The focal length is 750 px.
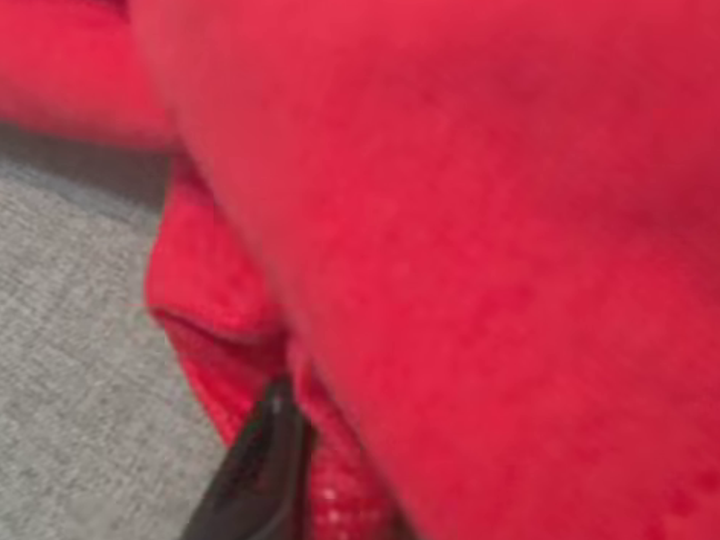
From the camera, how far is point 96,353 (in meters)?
0.112

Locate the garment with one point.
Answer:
[679, 98]

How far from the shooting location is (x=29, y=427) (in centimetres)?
11.0

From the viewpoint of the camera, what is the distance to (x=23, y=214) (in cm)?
13.3

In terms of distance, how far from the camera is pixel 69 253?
12.4 cm

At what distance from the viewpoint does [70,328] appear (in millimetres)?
116
